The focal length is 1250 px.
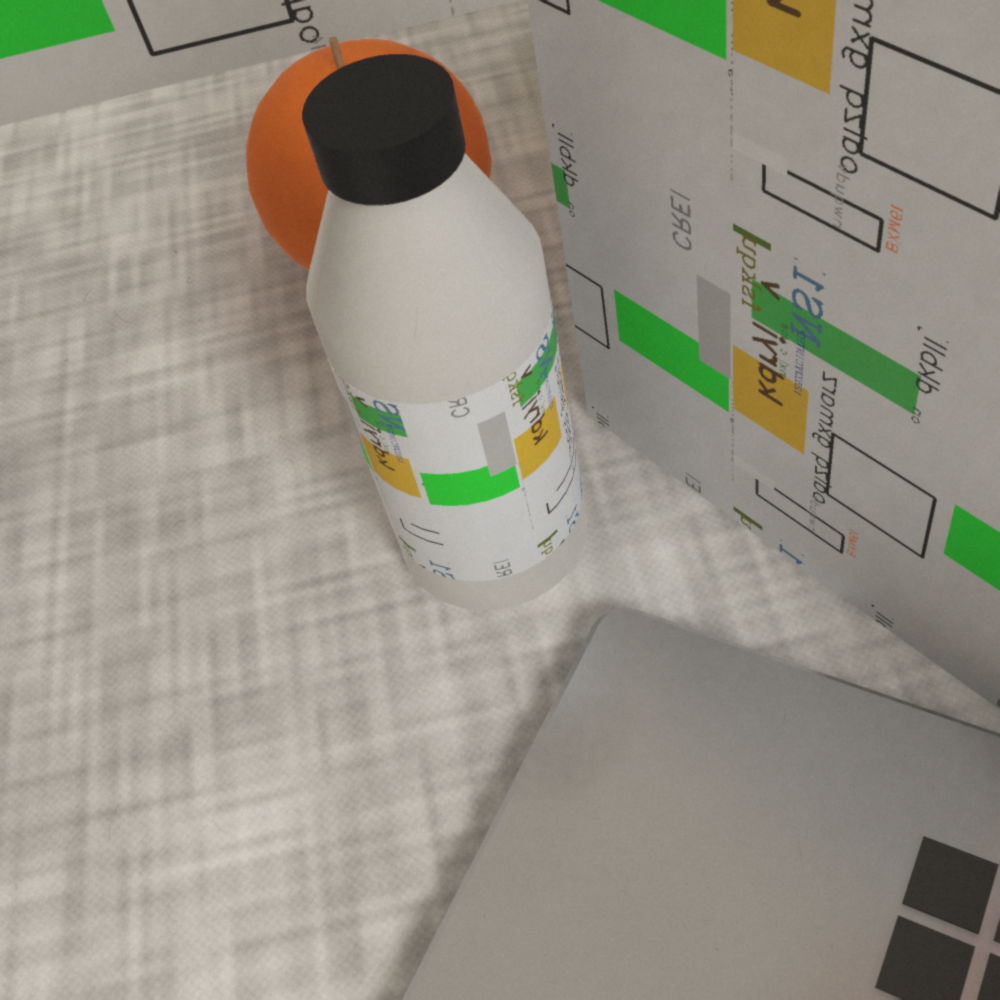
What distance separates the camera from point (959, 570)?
0.909ft

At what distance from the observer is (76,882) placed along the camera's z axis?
31.2cm

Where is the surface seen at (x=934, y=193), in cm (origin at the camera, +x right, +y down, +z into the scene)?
(7.4, -5.2, 21.2)

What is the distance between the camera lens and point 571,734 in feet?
0.99

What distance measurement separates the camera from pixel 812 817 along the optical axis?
0.28 meters

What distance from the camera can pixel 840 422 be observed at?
0.906ft

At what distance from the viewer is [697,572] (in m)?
0.34

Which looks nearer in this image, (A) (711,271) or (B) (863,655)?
(A) (711,271)

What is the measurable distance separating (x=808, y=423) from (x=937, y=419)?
0.132ft

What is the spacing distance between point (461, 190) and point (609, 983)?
16.9 cm

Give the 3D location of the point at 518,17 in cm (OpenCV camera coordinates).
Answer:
(0.7, -19.5, 50.5)

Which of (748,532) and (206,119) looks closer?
(748,532)

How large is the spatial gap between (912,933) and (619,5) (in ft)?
0.65

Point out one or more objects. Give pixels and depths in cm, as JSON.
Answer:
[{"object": "bottle", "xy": [441, 338], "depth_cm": 25.8}]

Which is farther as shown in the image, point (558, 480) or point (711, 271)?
point (558, 480)

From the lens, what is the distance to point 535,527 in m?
0.32

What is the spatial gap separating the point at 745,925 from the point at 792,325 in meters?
0.13

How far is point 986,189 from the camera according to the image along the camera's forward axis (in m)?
0.20
